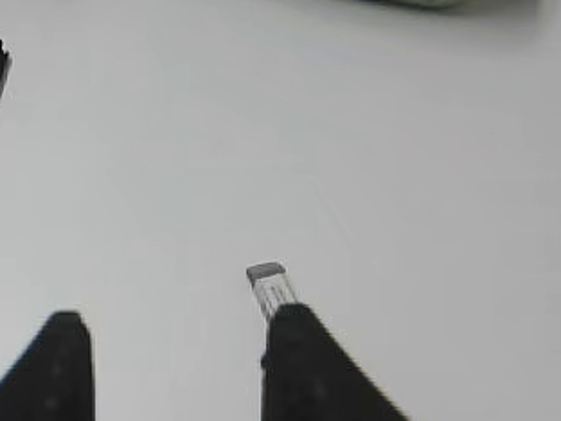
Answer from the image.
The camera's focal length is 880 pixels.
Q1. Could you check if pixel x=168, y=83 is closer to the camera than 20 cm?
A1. no

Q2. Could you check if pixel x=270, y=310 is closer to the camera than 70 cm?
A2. yes

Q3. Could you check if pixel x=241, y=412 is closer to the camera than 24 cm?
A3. no

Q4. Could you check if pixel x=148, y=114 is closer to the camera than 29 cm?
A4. no

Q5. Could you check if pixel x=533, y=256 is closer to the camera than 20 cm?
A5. no

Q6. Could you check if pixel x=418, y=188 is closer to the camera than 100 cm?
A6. yes

